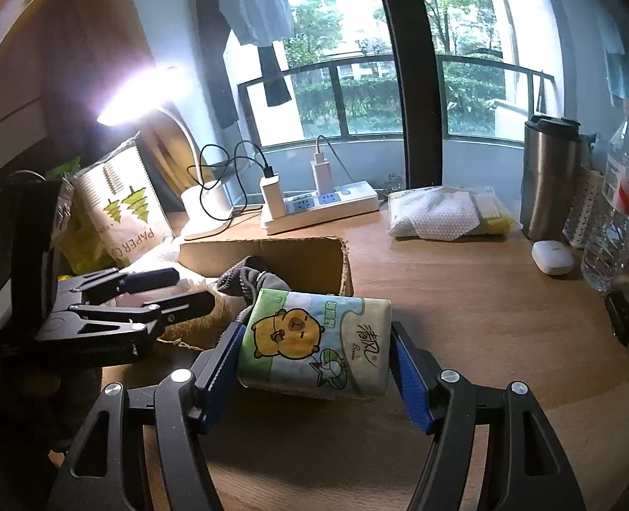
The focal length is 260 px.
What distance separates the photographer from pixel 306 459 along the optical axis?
142 millimetres

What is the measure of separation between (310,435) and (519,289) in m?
0.25

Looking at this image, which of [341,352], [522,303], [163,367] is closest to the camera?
[341,352]

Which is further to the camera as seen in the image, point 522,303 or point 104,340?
point 522,303

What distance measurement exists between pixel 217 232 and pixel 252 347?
0.38 metres

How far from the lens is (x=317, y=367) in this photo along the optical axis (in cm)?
9.4

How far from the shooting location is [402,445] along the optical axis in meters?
0.14

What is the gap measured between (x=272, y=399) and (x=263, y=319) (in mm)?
120

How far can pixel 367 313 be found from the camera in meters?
0.11

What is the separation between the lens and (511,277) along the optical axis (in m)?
0.23

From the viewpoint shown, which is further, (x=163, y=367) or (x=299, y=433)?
(x=163, y=367)

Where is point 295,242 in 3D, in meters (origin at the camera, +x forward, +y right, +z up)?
(0.244, -0.018, 0.012)

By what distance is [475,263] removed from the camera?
257 mm

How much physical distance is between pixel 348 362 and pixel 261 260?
18.7 centimetres

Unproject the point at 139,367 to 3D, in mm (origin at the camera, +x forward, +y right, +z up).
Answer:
(227, -206, -132)

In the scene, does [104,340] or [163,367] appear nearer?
[104,340]

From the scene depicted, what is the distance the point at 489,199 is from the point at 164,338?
0.41m

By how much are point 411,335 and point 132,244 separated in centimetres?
46.8

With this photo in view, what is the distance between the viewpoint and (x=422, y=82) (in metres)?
0.33

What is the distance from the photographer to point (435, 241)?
0.31m

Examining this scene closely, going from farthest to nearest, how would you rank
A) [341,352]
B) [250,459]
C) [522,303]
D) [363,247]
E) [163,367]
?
[363,247] → [163,367] → [522,303] → [250,459] → [341,352]

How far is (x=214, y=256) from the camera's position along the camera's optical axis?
282 millimetres

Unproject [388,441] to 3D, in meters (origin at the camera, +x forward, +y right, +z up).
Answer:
(0.141, 0.053, -0.133)
